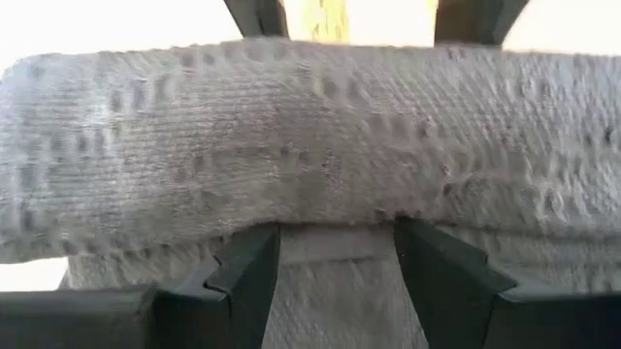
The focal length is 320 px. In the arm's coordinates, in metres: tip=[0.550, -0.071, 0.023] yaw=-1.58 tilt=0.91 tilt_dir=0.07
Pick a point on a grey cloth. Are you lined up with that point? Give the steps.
Grey cloth: pixel (176, 144)
Spot straight below the gripper: (342, 232)
Error right in the picture ≈ -0.047 m
Error up in the picture ≈ 0.015 m
Picture right, in the arm's axes = (cos(yaw), sin(yaw)) = (cos(-1.58), sin(-1.58)) = (-0.009, -1.000)
Picture up, in the arm's axes = (-sin(yaw), cos(yaw)) = (1.000, -0.009)
Move = error right × picture right + error up × picture up = -0.047 × (-0.009, -1.000) + 0.015 × (1.000, -0.009) = (0.015, 0.047) m
Goal = tip + move = (0.550, -0.071) + (0.015, 0.047) = (0.565, -0.024) m
Length of the move = √(0.015² + 0.047²) = 0.049 m
Lined up (within 0.02 m)? 0.049 ≥ 0.02, so no
